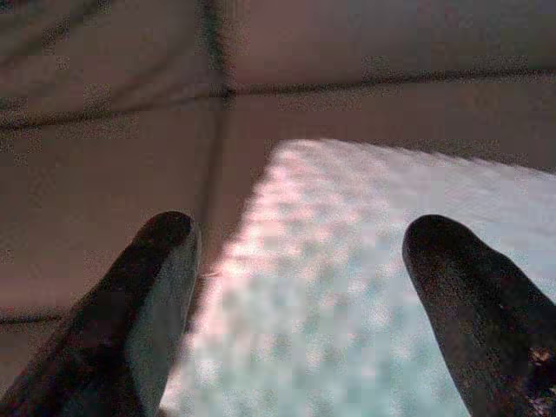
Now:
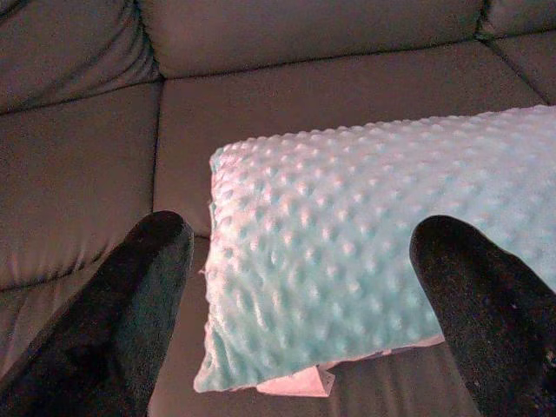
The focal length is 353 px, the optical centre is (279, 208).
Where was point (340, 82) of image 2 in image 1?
[443, 106]
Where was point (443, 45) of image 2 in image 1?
out of view
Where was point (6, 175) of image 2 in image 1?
[52, 190]
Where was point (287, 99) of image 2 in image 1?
[375, 124]
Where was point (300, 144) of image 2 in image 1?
moved
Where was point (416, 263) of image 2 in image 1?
on the gripper
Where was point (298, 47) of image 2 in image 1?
[391, 63]
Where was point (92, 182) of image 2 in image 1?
[139, 207]
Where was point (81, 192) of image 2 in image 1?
[125, 218]
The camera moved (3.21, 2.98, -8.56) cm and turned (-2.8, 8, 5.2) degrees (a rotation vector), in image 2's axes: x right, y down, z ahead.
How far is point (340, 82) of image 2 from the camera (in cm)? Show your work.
Match in image 1: (443, 106)
Lens distortion: small
Without the rotation = (443, 106) rotated by (2.8, -8, -5.2) degrees = (378, 81)
Parallax in x = 378 - 340 = 38 px
Pixels from centre = 378 - 279 = 99 px
Depth = (focal length * move right - pixels from centre * move ahead) / parallax = (353 * 3.21 - 99 * (-8.56)) / 38 = (1133.13 - (-847.44)) / 38 = 1980.57 / 38 = 52.1 cm
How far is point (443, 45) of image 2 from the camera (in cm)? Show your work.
Match in image 1: out of view, so can't triangulate
Depth ≈ 56.9 cm
